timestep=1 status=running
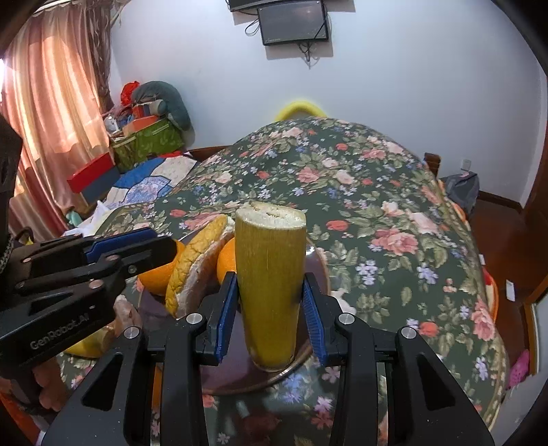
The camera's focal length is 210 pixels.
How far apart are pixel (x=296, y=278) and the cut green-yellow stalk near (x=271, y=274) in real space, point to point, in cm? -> 1.4 centimetres
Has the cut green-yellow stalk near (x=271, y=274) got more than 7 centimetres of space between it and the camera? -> yes
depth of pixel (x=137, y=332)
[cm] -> The depth is 6.3 centimetres.
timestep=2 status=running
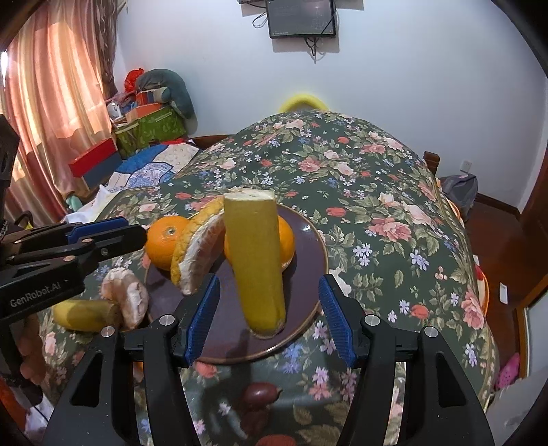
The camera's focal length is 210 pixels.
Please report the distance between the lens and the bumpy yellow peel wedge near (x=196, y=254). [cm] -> 18.6 centimetres from the camera.
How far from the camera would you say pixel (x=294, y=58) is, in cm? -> About 99.5 centimetres.
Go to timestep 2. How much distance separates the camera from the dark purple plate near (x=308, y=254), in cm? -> About 20.2 centimetres.
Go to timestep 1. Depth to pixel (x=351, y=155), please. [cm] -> Roughly 42.6 centimetres.
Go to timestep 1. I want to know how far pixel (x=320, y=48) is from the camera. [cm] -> It's about 88.3 centimetres away.
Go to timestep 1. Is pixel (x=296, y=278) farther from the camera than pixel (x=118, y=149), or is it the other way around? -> Pixel (x=118, y=149) is deeper.
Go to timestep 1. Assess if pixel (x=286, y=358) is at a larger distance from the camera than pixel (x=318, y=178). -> no
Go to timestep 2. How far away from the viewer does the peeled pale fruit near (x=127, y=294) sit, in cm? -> I'd say 16.5 centimetres.
